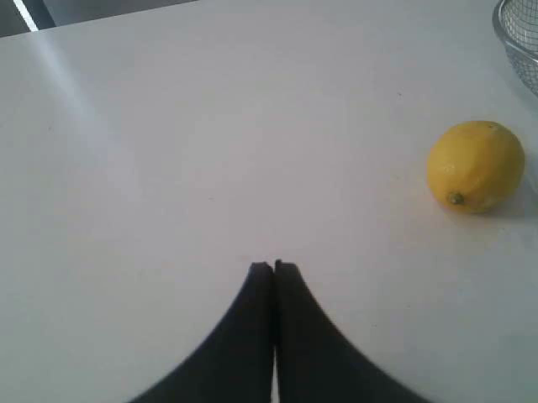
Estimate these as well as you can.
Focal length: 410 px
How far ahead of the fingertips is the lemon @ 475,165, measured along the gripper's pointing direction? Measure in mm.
133 mm from the fingertips.
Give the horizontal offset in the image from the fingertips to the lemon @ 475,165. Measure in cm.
12.1 cm to the right.
